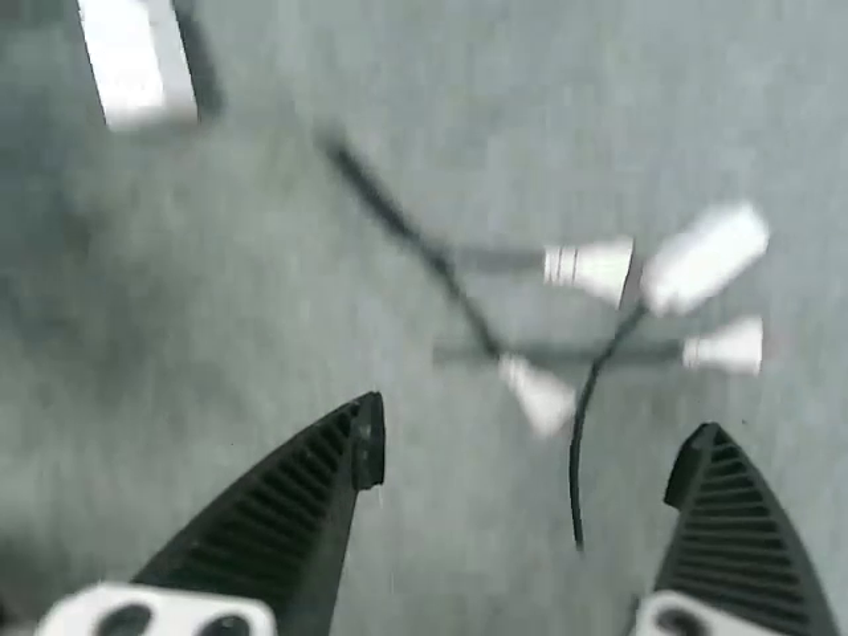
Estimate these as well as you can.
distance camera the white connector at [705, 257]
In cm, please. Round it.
Looks like 29 centimeters.

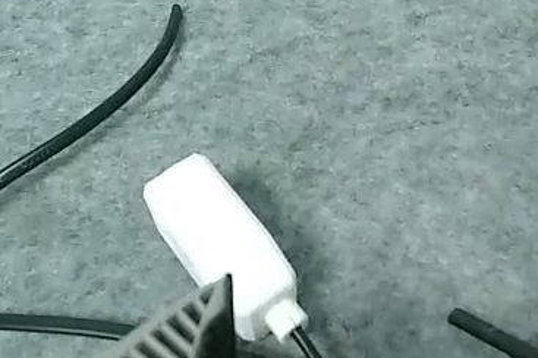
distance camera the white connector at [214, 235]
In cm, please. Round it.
Looks like 18 centimeters.

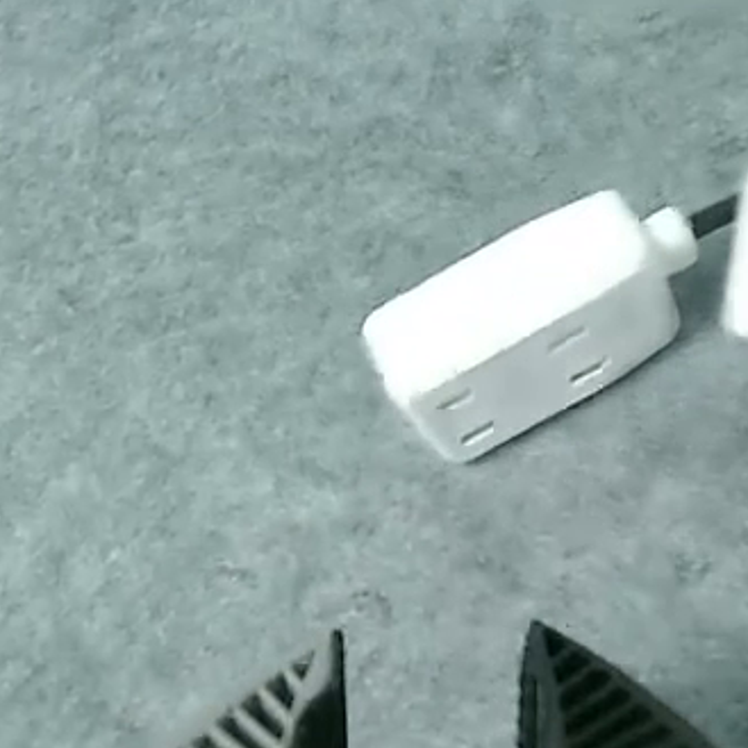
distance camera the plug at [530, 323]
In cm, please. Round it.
Looks like 17 centimeters.

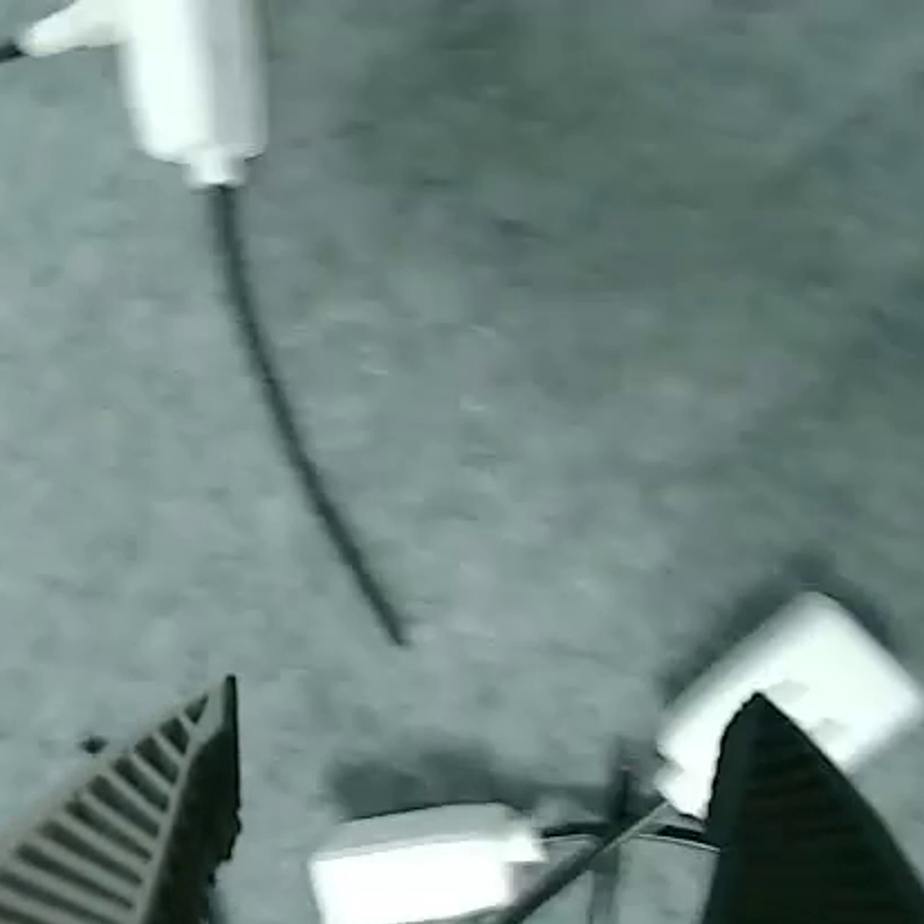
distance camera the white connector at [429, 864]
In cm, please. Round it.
Looks like 26 centimeters.

